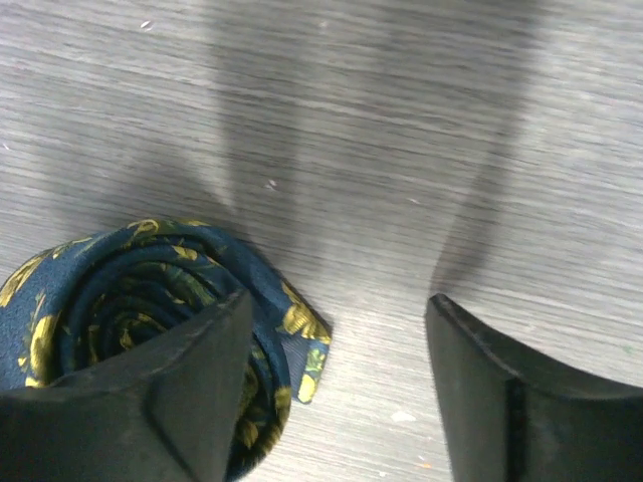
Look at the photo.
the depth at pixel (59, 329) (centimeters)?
Around 11.2 cm

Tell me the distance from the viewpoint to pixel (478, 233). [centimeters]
Around 13.2 cm

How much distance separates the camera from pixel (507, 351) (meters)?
Around 0.086 m

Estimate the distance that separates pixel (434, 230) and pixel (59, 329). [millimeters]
Around 107 mm

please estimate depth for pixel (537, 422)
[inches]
Around 2.4 in

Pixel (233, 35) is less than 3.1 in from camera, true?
No

